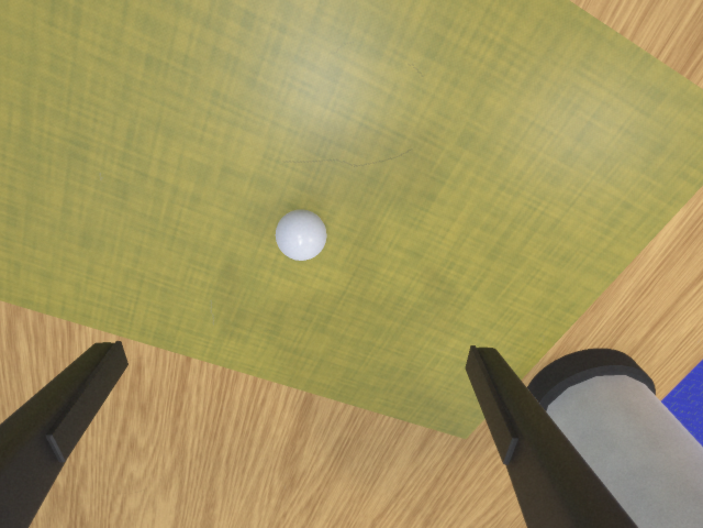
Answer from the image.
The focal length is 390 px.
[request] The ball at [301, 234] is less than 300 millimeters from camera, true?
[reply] Yes
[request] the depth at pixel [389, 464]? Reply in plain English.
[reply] From where the picture was taken, pixel [389, 464] is about 351 millimeters away.
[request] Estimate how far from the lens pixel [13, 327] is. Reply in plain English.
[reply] Pixel [13, 327] appears at a camera distance of 257 millimeters.
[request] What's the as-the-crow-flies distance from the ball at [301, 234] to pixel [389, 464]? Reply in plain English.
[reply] The real-world distance between the ball at [301, 234] and pixel [389, 464] is approximately 252 millimeters.
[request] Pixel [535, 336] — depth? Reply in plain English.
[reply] The camera sees pixel [535, 336] at a depth of 283 millimeters.
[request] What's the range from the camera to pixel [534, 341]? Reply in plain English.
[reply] The picture puts pixel [534, 341] at a depth of 286 millimeters.
